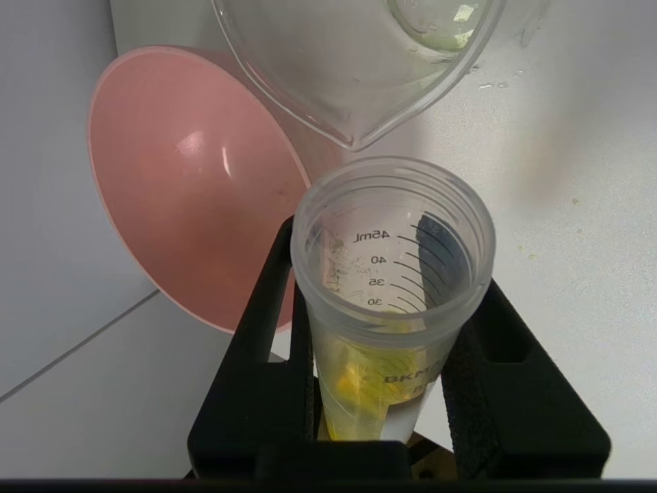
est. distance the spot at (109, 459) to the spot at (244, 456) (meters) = 0.44
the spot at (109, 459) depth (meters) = 0.42
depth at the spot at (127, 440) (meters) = 0.44
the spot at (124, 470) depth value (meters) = 0.45
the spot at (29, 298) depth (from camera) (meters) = 0.30
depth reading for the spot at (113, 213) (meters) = 0.25
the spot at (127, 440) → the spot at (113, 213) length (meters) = 0.29
